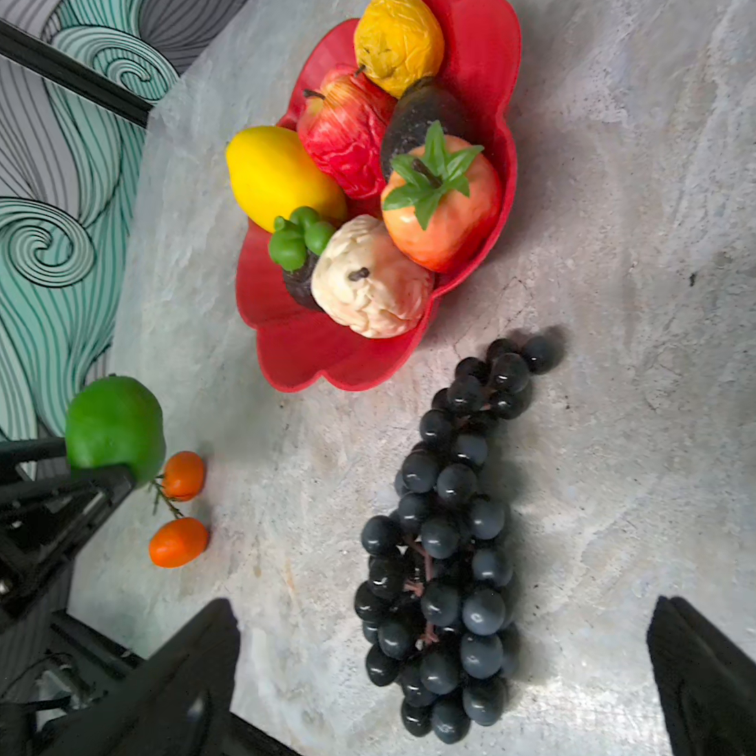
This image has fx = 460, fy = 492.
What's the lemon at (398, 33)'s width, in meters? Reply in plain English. 0.049 m wide.
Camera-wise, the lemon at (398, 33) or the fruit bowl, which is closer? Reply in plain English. The closer one is the lemon.
